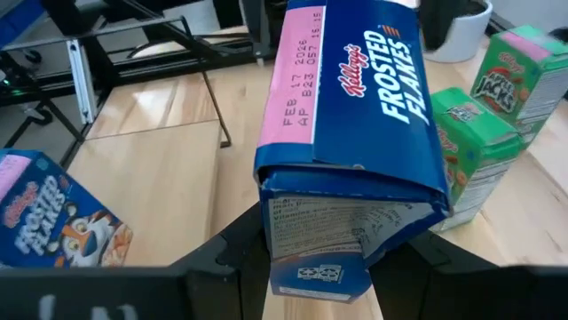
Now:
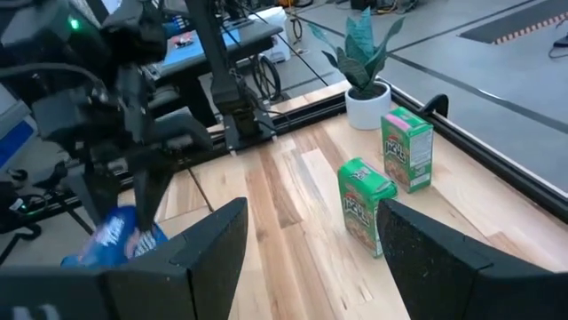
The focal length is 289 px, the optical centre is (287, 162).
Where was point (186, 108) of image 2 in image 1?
[210, 0]
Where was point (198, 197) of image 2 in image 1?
[209, 108]
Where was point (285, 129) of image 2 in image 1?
hidden
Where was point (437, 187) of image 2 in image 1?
[535, 155]
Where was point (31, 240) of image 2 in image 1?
[42, 126]
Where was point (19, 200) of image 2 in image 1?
[2, 73]
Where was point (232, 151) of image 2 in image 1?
[260, 59]
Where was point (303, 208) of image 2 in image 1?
hidden
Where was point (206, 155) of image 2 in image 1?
[226, 58]
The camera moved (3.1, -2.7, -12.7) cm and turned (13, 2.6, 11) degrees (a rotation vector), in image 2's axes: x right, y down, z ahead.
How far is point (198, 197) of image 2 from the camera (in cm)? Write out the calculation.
Same point in image 1: (209, 108)
Lens distortion: small
Without the rotation = (209, 108) rotated by (-13, -2.6, -11) degrees = (193, 191)
Disparity in y = 191 − 197 = -6 px, too small to triangulate
Depth ≈ 62.4 cm
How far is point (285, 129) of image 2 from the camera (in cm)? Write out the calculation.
Same point in image 1: hidden, so can't triangulate
Depth ≈ 74.4 cm
